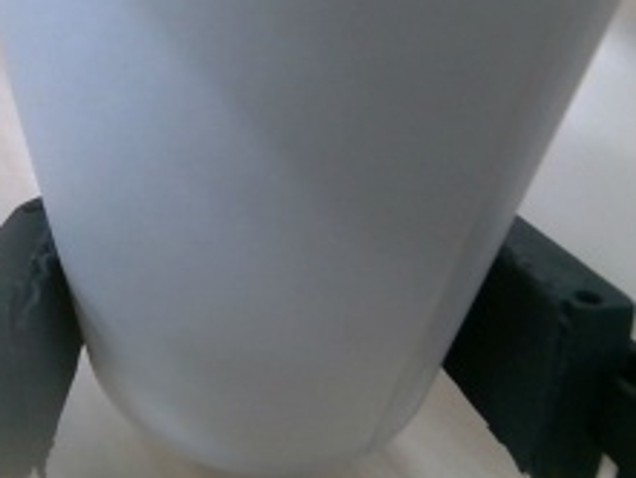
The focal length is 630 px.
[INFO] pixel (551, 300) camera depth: 3 inches
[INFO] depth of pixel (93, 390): 5 inches
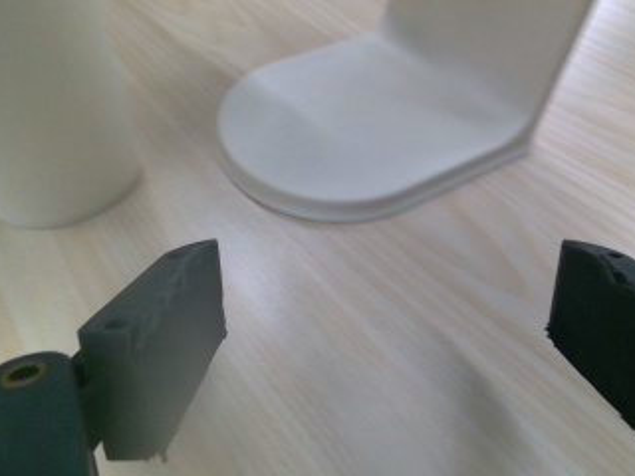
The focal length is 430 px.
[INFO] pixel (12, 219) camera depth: 6 inches
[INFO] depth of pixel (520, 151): 7 inches
